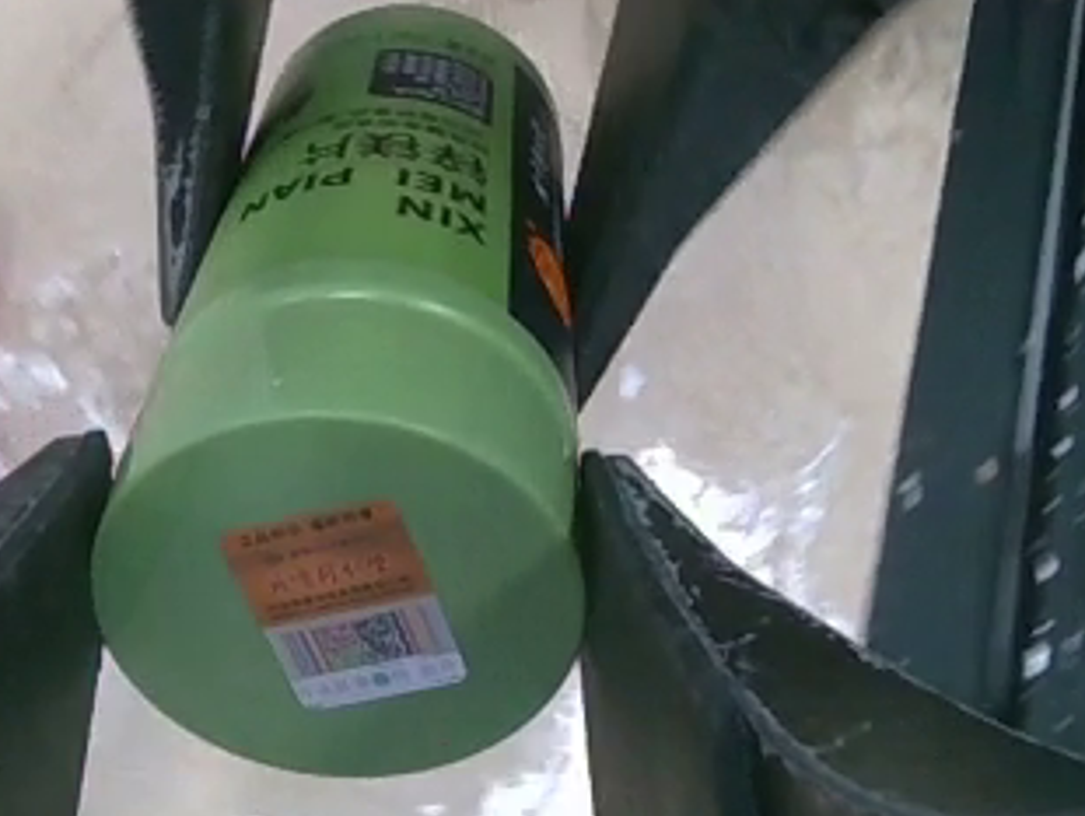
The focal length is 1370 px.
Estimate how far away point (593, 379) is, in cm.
19.1
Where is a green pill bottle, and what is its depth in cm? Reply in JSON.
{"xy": [337, 576], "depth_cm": 13.2}
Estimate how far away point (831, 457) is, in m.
0.347
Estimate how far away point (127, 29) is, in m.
0.369
